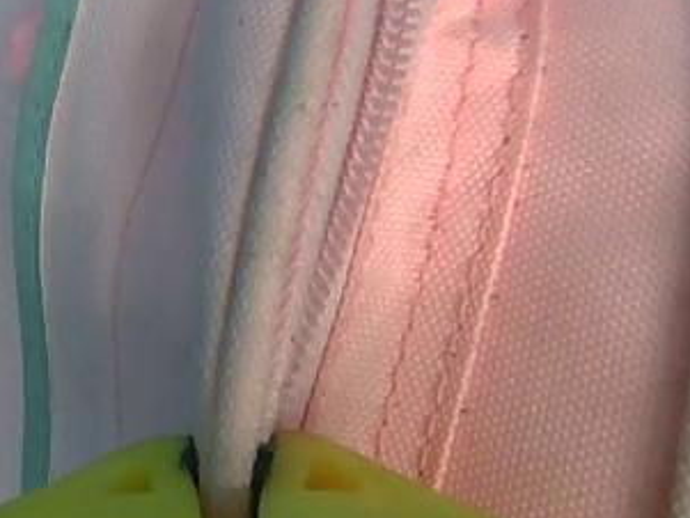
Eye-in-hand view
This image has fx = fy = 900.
camera depth of the spot at x=578, y=482: 10.2 centimeters
camera depth of the spot at x=620, y=312: 10.6 centimeters
camera depth of the spot at x=308, y=113: 9.2 centimeters
camera depth of the spot at x=264, y=1: 9.7 centimeters
camera depth of the spot at x=248, y=101: 9.4 centimeters
camera depth of the spot at x=287, y=409: 9.0 centimeters
